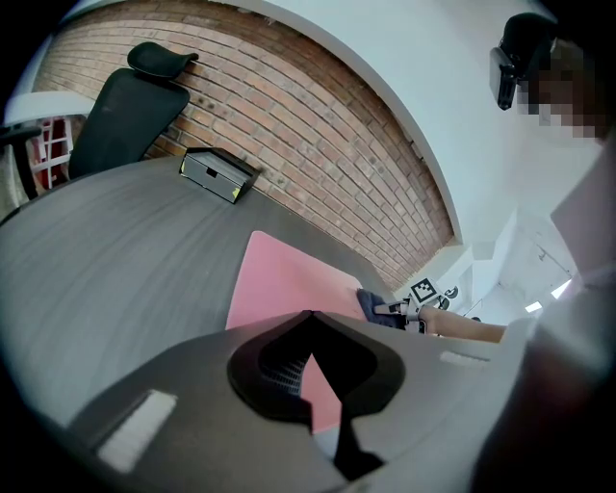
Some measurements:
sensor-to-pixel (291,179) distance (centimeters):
62.6
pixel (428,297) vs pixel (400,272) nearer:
pixel (428,297)
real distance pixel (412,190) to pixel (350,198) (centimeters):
41.6
